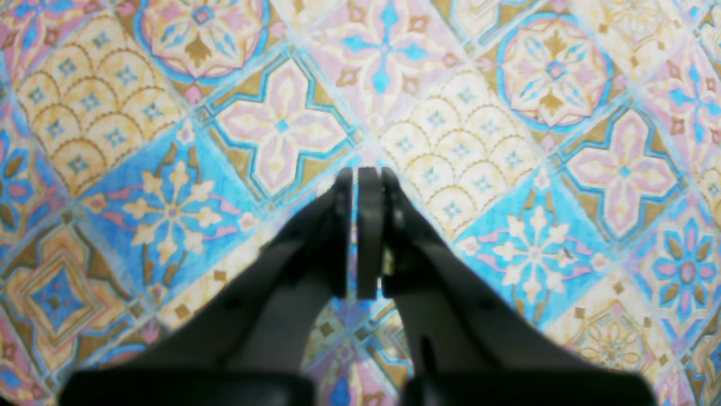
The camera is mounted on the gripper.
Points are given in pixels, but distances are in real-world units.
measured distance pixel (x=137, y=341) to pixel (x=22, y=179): 12.9 centimeters.
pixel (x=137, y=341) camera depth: 19.6 centimeters.
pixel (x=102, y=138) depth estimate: 19.8 centimeters.
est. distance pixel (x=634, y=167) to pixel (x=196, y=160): 30.9 centimeters.
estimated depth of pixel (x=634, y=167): 22.2 centimeters.
